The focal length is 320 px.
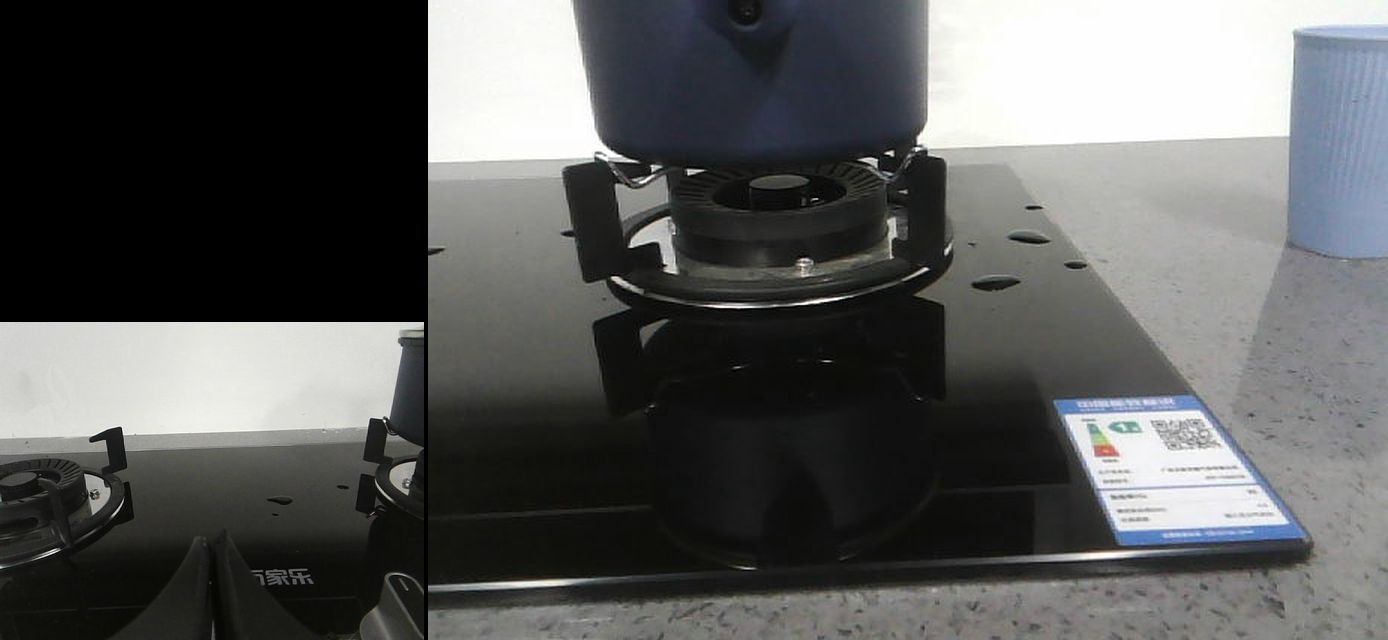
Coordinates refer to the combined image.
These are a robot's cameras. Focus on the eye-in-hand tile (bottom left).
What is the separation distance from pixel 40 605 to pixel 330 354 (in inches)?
20.09

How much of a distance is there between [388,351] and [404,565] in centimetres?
41.8

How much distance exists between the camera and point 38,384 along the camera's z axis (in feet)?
1.707

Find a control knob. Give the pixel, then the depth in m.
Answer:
(398, 614), 0.190 m

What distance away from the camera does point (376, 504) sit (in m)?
0.311

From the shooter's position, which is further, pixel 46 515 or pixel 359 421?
pixel 359 421

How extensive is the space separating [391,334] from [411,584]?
448 mm

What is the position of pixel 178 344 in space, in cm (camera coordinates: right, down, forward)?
(-5.3, -18.9, 50.7)

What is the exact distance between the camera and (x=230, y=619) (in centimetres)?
6.7

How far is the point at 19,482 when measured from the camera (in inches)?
11.20

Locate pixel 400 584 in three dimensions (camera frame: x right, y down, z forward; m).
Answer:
(0.120, 0.075, 0.209)

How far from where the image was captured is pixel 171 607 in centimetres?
6.7

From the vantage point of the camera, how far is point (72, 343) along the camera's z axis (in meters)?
0.498

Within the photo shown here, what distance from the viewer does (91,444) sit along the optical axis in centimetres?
51.2

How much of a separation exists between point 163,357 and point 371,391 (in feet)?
1.147

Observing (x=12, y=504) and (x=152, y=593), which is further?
(x=12, y=504)

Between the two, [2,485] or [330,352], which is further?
[330,352]

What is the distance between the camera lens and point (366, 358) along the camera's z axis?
20.89 inches
